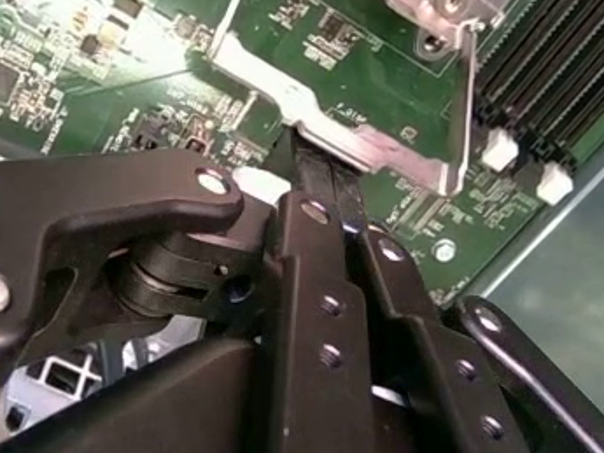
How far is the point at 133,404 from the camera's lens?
0.232 ft

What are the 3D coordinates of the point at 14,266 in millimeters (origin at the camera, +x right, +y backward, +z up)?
(-31, -74, -4)

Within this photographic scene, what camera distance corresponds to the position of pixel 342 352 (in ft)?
0.28

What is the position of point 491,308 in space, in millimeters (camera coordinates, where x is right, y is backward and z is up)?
(34, -129, -15)

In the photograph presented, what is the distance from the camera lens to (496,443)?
0.08 meters

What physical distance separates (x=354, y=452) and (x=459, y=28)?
0.480 ft

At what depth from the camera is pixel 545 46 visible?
0.636 feet

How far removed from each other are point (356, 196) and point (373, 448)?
0.08 metres

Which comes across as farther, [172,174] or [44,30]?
[44,30]

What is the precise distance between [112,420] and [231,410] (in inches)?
0.59

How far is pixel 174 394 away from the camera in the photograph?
7.5cm

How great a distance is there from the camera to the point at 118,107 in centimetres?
20.0

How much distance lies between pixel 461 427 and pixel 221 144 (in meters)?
0.14

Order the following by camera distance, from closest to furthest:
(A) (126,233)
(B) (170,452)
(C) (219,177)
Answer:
1. (B) (170,452)
2. (A) (126,233)
3. (C) (219,177)

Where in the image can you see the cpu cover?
[370,133]

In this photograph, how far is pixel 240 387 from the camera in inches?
3.23

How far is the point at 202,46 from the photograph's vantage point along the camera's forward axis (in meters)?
0.19

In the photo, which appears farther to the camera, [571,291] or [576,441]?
[571,291]
